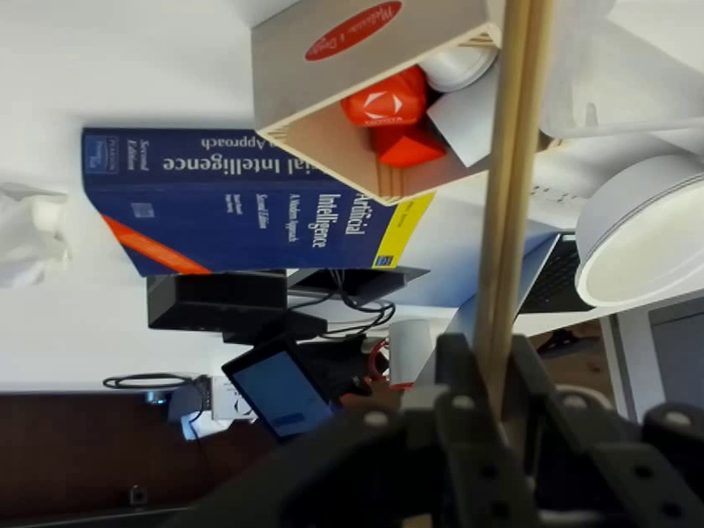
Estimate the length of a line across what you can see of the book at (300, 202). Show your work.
Real size ≈ 23.8 cm
Endpoints: (91, 202), (429, 202)
Size in pixels = 429 - 91 = 338 px
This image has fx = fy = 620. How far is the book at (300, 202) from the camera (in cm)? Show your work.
Distance from the camera = focal length · real size / size in pixels = 620 · 23.8 / 338 = 43.7 cm
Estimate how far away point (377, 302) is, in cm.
90.3
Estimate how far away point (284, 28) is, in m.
0.314
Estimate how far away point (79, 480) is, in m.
1.411
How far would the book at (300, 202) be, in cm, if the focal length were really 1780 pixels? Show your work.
Distance from the camera = focal length · real size / size in pixels = 1780 · 23.8 / 338 = 125.3 cm
